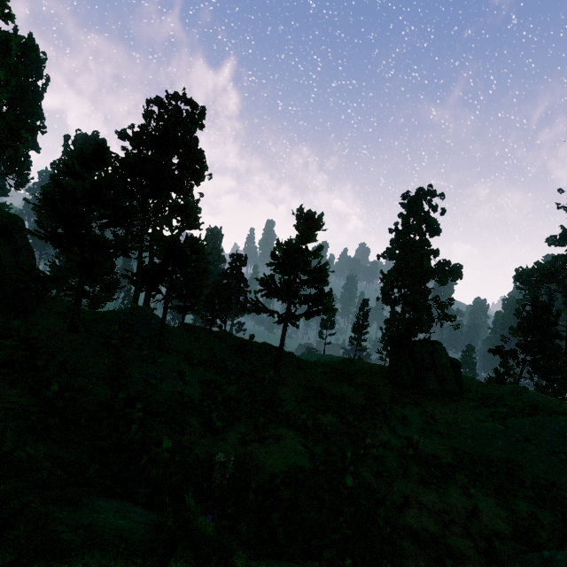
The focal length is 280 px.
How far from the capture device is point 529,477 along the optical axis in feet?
40.6

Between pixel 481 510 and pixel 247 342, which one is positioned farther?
pixel 247 342

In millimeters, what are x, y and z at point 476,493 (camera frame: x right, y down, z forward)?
(7376, 8054, 10852)

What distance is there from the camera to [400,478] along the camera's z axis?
9.88m

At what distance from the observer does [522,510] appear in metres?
10.3

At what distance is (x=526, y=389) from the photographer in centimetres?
1848

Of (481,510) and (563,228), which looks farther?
(563,228)

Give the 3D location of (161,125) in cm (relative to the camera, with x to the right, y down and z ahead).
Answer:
(-1316, -1708, 3062)

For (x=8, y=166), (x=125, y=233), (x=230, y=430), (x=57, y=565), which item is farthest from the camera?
(x=8, y=166)

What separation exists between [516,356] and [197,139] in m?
55.5

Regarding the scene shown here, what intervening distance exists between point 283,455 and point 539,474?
12.5 metres

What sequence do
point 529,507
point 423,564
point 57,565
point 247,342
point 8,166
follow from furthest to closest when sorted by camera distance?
point 8,166, point 247,342, point 529,507, point 423,564, point 57,565

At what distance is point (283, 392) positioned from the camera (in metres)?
15.9

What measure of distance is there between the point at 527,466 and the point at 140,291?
1862cm

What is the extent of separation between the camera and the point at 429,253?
5194 cm

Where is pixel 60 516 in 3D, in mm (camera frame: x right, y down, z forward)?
(-2424, 2539, 3084)

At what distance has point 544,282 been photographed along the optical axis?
201 feet

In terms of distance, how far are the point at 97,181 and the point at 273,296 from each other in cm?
1121

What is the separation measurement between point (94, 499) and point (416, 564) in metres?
7.03

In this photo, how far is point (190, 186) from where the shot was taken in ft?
99.7

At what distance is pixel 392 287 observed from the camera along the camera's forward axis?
55.2 meters

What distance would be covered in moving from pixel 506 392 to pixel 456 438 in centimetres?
727

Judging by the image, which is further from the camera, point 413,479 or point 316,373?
point 316,373
